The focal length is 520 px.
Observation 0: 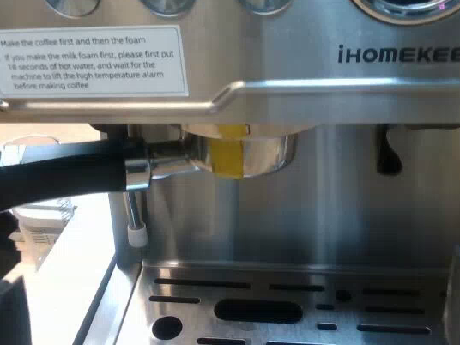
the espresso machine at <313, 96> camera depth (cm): 18.0
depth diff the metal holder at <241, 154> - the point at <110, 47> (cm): 7.1
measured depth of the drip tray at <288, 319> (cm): 33.1
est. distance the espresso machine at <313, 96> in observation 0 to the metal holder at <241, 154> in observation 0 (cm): 7.4
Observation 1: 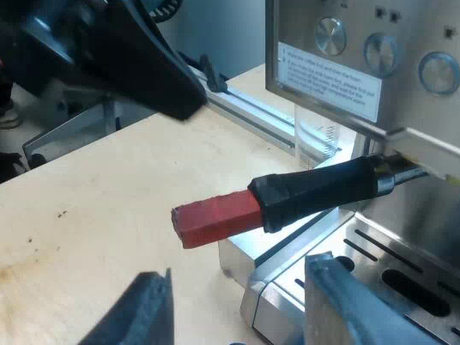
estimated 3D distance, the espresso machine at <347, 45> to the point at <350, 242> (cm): 23.0
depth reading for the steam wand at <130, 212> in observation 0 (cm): 34.8
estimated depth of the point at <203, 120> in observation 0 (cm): 18.9
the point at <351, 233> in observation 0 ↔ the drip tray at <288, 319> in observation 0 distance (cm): 6.9
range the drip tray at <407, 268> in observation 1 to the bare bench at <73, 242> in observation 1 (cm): 33.4
